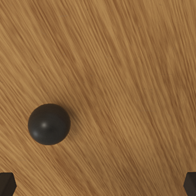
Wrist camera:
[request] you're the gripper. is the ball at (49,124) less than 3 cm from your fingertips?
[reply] no
